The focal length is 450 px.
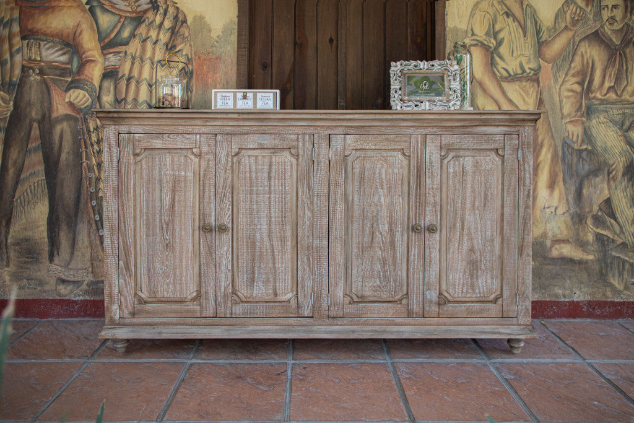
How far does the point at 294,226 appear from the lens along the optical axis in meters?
2.48

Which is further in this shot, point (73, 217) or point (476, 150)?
point (73, 217)

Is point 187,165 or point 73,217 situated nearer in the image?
point 187,165

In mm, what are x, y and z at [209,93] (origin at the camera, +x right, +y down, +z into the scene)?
(-741, -812, 3074)

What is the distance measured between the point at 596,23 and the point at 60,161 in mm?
3803

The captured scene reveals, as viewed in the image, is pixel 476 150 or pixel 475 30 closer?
pixel 476 150

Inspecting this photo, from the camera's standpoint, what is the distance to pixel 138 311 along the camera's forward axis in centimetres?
247

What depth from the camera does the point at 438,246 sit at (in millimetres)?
2480

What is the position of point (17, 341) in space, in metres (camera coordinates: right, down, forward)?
(-1.79, 0.78, 2.66)

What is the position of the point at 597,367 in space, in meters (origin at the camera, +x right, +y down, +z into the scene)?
(1.50, 0.84, 2.38)

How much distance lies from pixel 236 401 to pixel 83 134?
6.98 feet

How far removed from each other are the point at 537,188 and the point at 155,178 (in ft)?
8.28

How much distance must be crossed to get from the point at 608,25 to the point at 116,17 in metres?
3.37

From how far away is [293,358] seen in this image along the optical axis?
2.46 metres

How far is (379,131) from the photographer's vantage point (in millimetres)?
2443

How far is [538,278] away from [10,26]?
13.2 feet

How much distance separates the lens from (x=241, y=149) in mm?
2449

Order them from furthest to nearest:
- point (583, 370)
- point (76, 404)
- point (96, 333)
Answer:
point (96, 333)
point (583, 370)
point (76, 404)

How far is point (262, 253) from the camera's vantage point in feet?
8.13

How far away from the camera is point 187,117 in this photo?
240cm

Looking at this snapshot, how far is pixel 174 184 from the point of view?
2.45 m

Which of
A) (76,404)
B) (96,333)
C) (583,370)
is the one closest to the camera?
(76,404)

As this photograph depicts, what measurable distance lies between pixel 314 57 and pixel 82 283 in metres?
2.26
